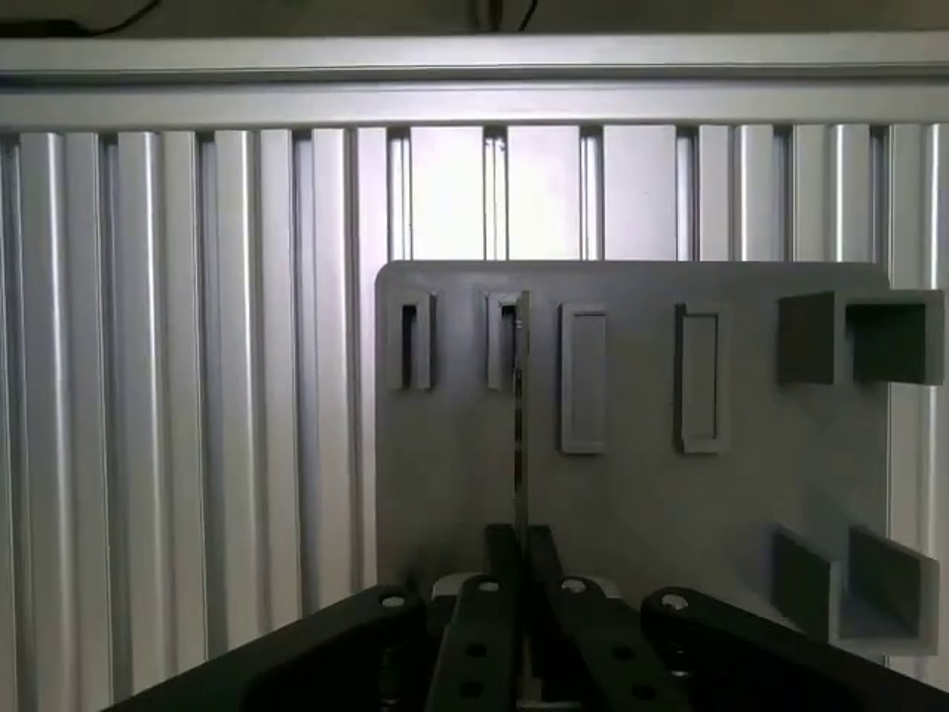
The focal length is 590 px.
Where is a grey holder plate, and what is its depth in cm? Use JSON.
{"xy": [684, 445], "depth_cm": 22.4}
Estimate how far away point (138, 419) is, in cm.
24.1
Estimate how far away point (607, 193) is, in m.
0.240
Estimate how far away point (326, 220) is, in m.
0.240
